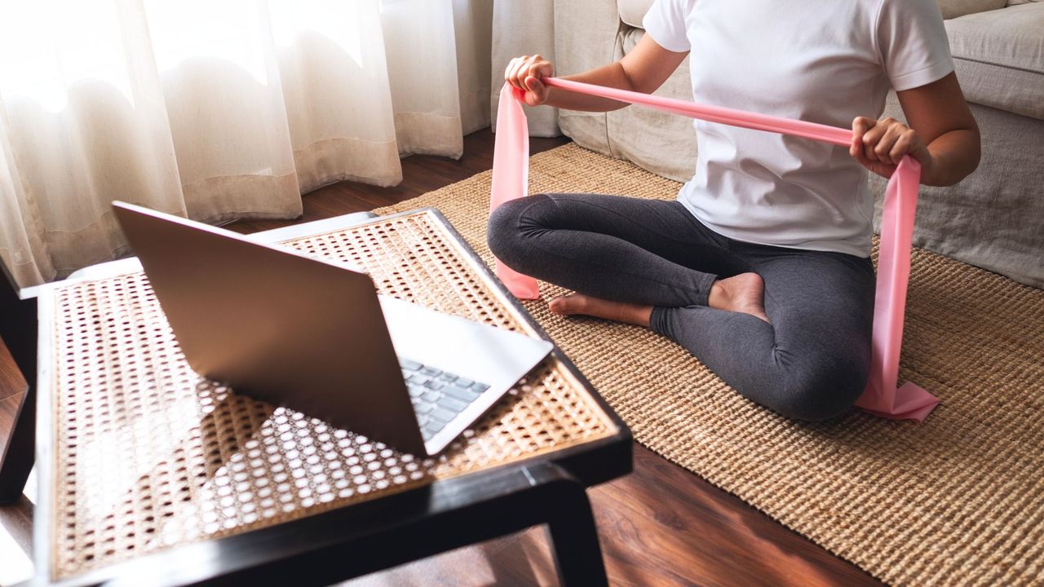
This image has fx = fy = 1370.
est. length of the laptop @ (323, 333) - 37.7 cm
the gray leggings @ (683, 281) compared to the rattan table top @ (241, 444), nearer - the rattan table top
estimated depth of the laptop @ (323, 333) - 116.9 cm
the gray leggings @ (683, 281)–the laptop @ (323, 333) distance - 79.6 cm
